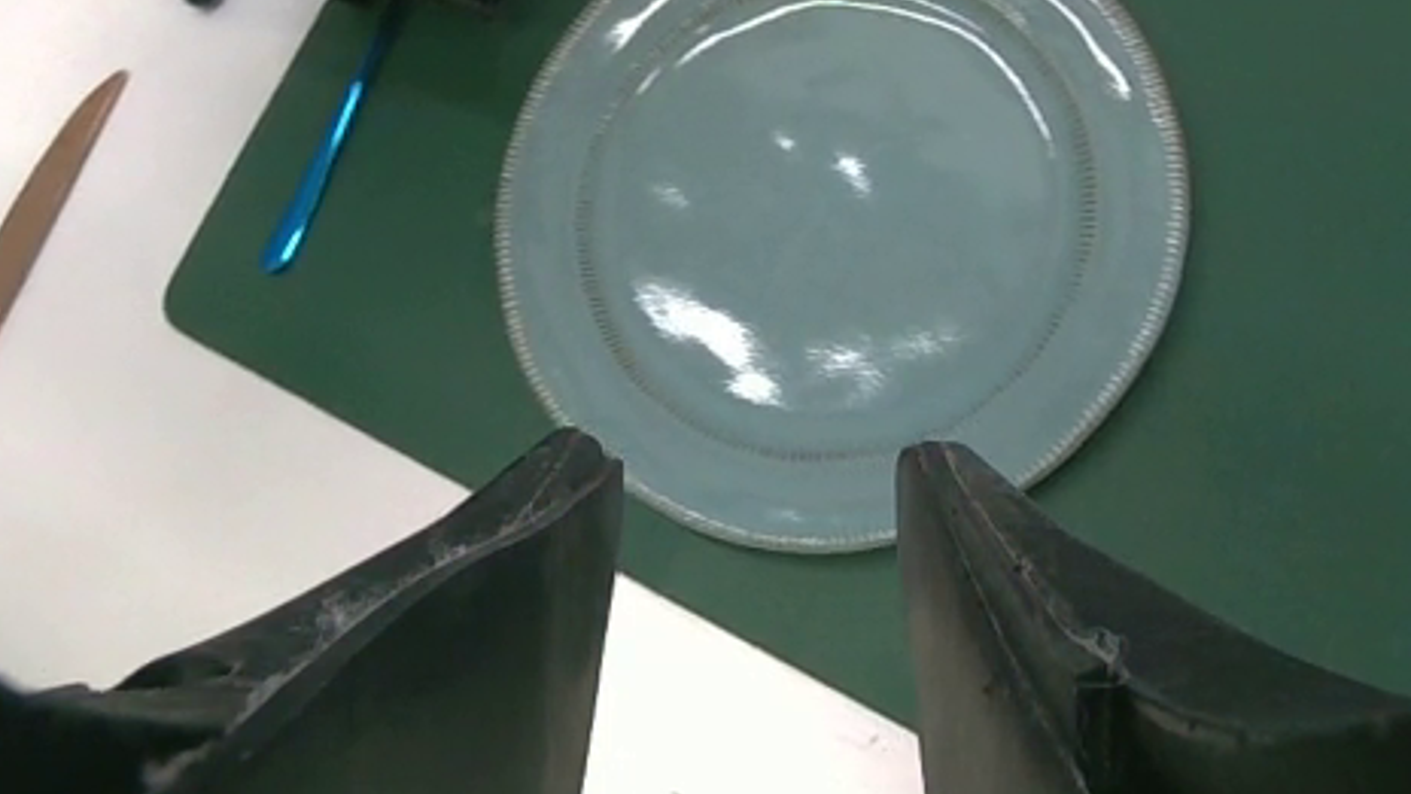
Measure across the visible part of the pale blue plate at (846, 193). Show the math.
Actual span: about 22.4 cm
Edge pixels: (514, 345), (1159, 82)
Span in pixels = sqrt((1159 - 514)^2 + (345 - 82)^2) = 697 px
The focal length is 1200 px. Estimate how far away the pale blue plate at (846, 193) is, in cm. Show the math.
Depth = focal length * actual span / span in pixels = 1200 * 22.4 / 697 = 38.6 cm
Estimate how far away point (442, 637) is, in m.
0.08
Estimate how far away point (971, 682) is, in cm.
10.0
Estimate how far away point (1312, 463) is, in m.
0.35
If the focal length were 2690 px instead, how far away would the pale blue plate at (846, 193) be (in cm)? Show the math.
Depth = focal length * actual span / span in pixels = 2690 * 22.4 / 697 = 86.5 cm
